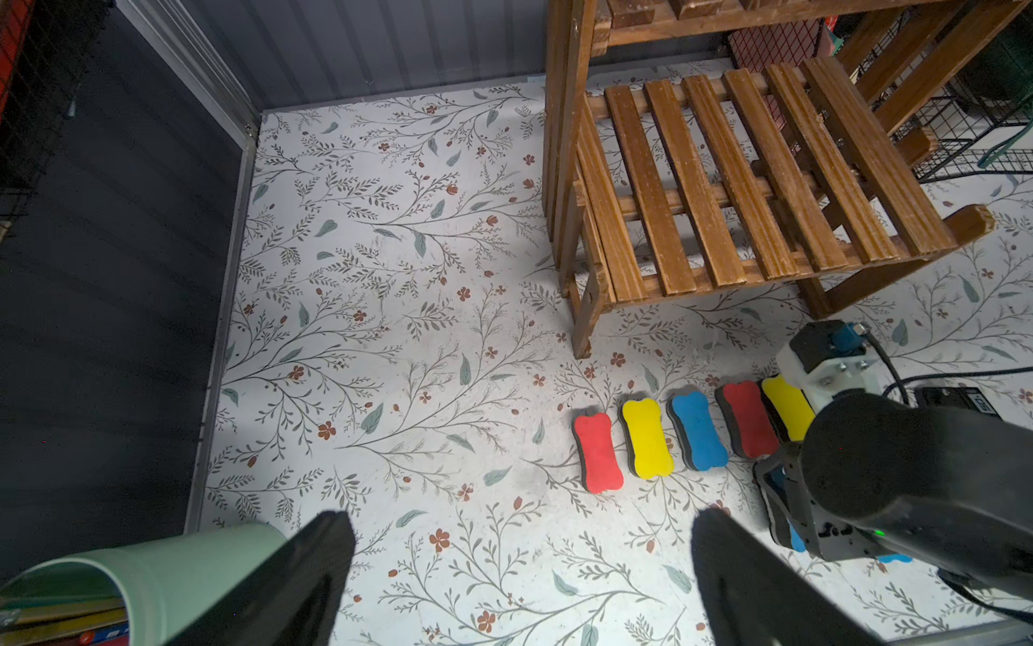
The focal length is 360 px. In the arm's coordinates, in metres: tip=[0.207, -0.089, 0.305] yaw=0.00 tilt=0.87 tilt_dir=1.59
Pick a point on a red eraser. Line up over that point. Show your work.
Red eraser: at (600, 472)
Spot straight below the gripper: (523, 497)
Gap right in the picture ≈ 0.076 m
Gap up in the picture ≈ 0.021 m
Picture right, in the arm's axes = (cos(yaw), sin(yaw)) = (cos(0.00), sin(0.00)) = (1.000, 0.000)
Picture up, in the arm's axes = (-sin(yaw), cos(yaw)) = (0.000, 1.000)
Move = gap right · picture right + gap up · picture up = 0.076 · (1.000, 0.000) + 0.021 · (0.000, 1.000) = (0.076, 0.021) m
Target = tip + move = (0.207, -0.089) + (0.076, 0.021) = (0.283, -0.068) m
Distance to move = √(0.076² + 0.021²) = 0.079 m
Already lined up (within 0.02 m)? 0.079 ≥ 0.02, so no
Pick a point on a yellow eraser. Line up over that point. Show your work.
Yellow eraser: at (651, 456)
Spot straight below the gripper: (523, 497)
Gap right in the picture ≈ 0.126 m
Gap up in the picture ≈ 0.034 m
Picture right, in the arm's axes = (cos(yaw), sin(yaw)) = (cos(0.00), sin(0.00)) = (1.000, 0.000)
Picture up, in the arm's axes = (-sin(yaw), cos(yaw)) = (0.000, 1.000)
Move = gap right · picture right + gap up · picture up = 0.126 · (1.000, 0.000) + 0.034 · (0.000, 1.000) = (0.126, 0.034) m
Target = tip + move = (0.207, -0.089) + (0.126, 0.034) = (0.333, -0.055) m
Distance to move = √(0.126² + 0.034²) = 0.131 m
Already lined up (within 0.02 m)? 0.131 ≥ 0.02, so no
